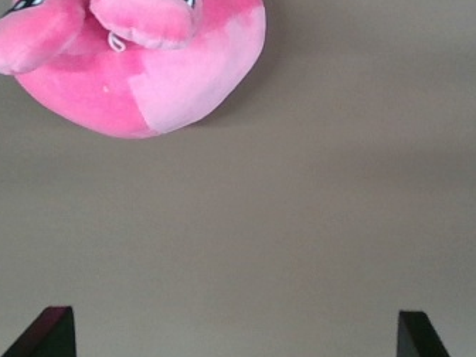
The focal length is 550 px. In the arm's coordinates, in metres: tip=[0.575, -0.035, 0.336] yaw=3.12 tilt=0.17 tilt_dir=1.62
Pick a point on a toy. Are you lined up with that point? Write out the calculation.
Toy: pixel (126, 34)
Spot straight below the gripper: (257, 83)
Gap right in the picture ≈ -0.063 m
Gap up in the picture ≈ 0.068 m
Picture right, in the arm's axes = (cos(yaw), sin(yaw)) = (cos(3.12), sin(3.12)) = (-1.000, 0.022)
Picture up, in the arm's axes = (-sin(yaw), cos(yaw)) = (-0.022, -1.000)
Move = gap right × picture right + gap up × picture up = -0.063 × (-1.000, 0.022) + 0.068 × (-0.022, -1.000) = (0.062, -0.069) m
New position = tip + move = (0.575, -0.035) + (0.062, -0.069) = (0.637, -0.104) m
Length of the move = √(0.062² + (-0.069)²) = 0.093 m
Lined up (within 0.02 m)? 0.093 ≥ 0.02, so no
